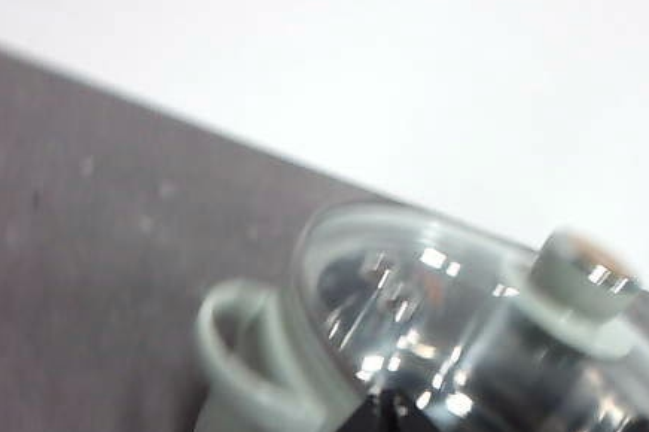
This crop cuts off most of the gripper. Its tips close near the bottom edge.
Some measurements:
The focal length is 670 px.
What lateral and vertical jog brings the TCP onto the line toward the pot handle at (292, 422)?
Options: 32 millimetres to the right, 55 millimetres down | 32 millimetres to the right, 55 millimetres up | 32 millimetres to the left, 55 millimetres up | 32 millimetres to the left, 55 millimetres down

32 millimetres to the left, 55 millimetres down

Would the pot handle at (292, 422) remain out ahead of the end effector after it moves 170 millimetres forward?
Options: No | Yes

No

